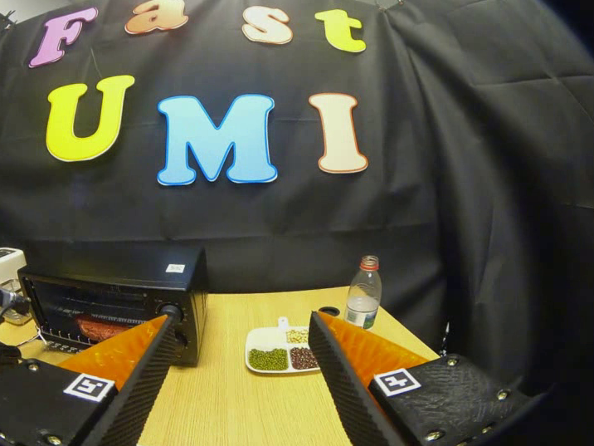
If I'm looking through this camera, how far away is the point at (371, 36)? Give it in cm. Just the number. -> 73.7
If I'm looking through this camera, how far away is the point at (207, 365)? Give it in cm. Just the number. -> 38.3
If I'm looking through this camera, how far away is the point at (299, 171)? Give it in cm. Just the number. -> 70.2
